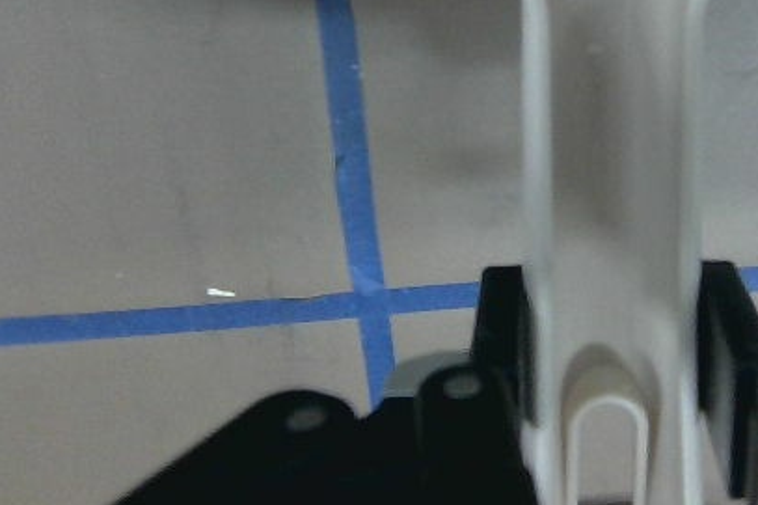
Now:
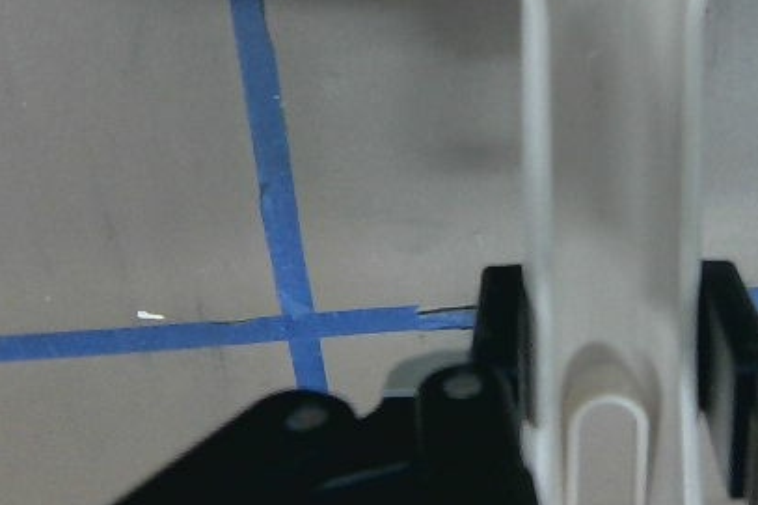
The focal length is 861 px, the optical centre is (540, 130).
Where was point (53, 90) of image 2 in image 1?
[125, 61]
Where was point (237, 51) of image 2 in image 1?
[313, 20]
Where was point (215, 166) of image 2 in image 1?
[288, 139]
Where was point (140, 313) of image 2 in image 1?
[211, 291]
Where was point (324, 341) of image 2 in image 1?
[395, 318]
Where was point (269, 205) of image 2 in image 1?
[342, 179]
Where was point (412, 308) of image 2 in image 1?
hidden
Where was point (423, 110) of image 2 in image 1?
[500, 81]
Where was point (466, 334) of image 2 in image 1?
hidden
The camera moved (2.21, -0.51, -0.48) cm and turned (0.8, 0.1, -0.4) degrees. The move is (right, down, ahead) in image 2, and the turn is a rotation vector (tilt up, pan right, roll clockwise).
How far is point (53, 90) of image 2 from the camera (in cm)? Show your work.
In image 1: (125, 61)
Lens distortion: small
Without the rotation = (125, 61) rotated by (-0.8, -0.1, 0.4) degrees = (124, 70)
Shift in x = 124 − 53 = 71 px
Pixels from centre = 124 − 540 = -416 px
Depth = (focal length × move right − pixels from centre × move ahead) ÷ shift = (861 × 2.21 − (-416) × (-0.48)) ÷ 71 = (1902.81 − 199.68) ÷ 71 = 1703.13 ÷ 71 = 24.0 cm
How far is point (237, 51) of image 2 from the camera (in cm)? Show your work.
In image 1: (313, 20)
Lens distortion: small
Without the rotation = (313, 20) rotated by (-0.8, -0.1, 0.4) degrees = (313, 31)
Shift in x = 313 − 237 = 76 px
Pixels from centre = 313 − 540 = -227 px
Depth = (focal length × move right − pixels from centre × move ahead) ÷ shift = (861 × 2.21 − (-227) × (-0.48)) ÷ 76 = (1902.81 − 108.96) ÷ 76 = 1793.85 ÷ 76 = 23.6 cm
